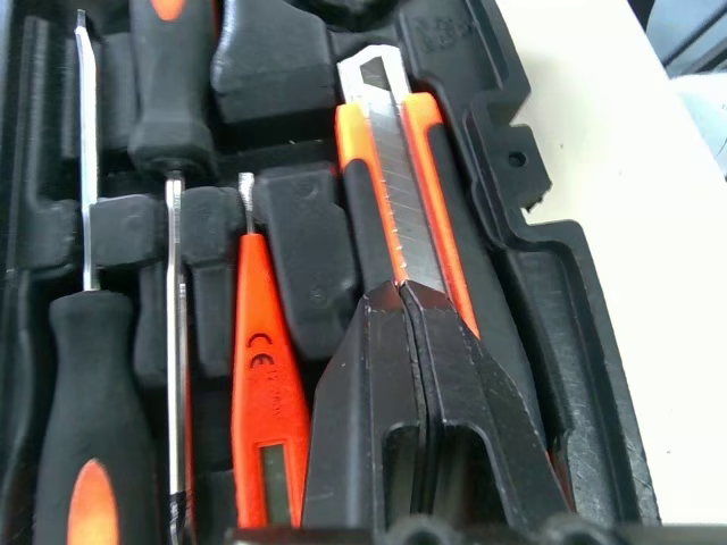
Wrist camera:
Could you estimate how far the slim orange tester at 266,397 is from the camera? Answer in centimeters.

10 centimeters

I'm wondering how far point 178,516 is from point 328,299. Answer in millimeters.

57 millimeters

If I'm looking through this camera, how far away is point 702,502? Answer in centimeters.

11 centimeters

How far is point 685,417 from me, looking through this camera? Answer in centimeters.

12 centimeters

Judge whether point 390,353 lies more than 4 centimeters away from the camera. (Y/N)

Y

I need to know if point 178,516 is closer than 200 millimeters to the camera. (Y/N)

Y

